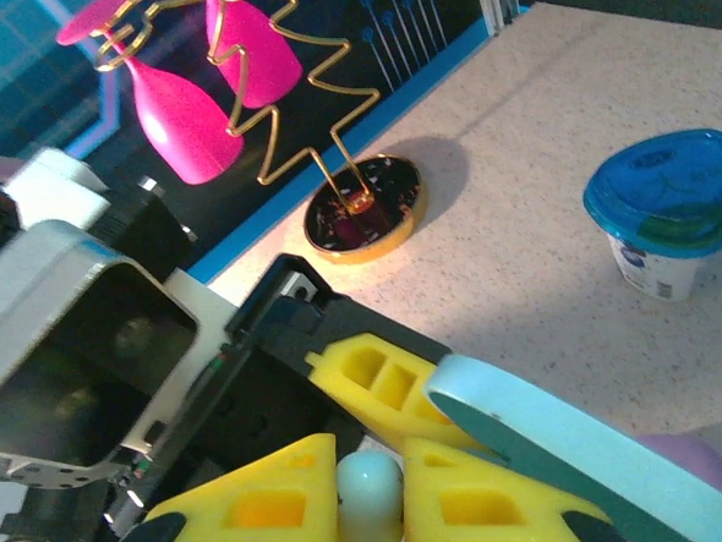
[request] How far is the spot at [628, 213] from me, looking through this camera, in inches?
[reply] About 12.6 in.
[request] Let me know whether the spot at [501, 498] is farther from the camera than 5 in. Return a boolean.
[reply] False
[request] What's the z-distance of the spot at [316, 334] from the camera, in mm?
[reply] About 135 mm.
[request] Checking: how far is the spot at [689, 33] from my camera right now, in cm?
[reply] About 53.1 cm.
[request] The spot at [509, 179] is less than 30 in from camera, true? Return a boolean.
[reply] True
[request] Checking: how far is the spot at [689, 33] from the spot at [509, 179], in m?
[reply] About 0.261 m.
